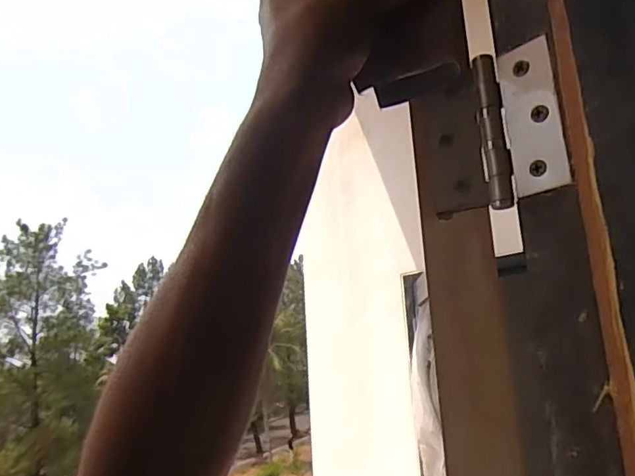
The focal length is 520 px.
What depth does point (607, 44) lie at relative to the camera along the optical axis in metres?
0.225

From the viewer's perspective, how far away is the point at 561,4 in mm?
244

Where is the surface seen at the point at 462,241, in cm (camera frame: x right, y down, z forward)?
(7.2, 0.2, 26.4)

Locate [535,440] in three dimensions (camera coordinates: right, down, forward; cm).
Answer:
(9.8, 9.2, 23.6)

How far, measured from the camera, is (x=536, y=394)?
238 millimetres

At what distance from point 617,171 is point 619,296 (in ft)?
0.165

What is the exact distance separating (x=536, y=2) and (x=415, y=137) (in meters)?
0.083

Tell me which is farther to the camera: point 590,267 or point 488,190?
point 488,190

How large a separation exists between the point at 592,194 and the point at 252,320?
0.167 metres

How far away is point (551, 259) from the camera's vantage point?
0.242 metres

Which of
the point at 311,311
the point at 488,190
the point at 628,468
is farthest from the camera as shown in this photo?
the point at 311,311

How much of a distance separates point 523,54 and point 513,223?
0.274ft

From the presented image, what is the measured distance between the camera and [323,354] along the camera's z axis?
103.98 inches

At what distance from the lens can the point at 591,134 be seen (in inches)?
8.88

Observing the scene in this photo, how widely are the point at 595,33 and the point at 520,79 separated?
4.0 cm

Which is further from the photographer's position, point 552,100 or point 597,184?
point 552,100

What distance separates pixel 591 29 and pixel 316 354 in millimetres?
2505

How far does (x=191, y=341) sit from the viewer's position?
249 mm

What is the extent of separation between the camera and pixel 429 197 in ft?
0.898

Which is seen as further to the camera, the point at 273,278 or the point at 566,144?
the point at 273,278

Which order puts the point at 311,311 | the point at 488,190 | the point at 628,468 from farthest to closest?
the point at 311,311, the point at 488,190, the point at 628,468

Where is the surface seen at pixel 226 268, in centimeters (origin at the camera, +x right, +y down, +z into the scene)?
(-4.5, 1.5, 25.6)

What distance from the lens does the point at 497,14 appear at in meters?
0.278
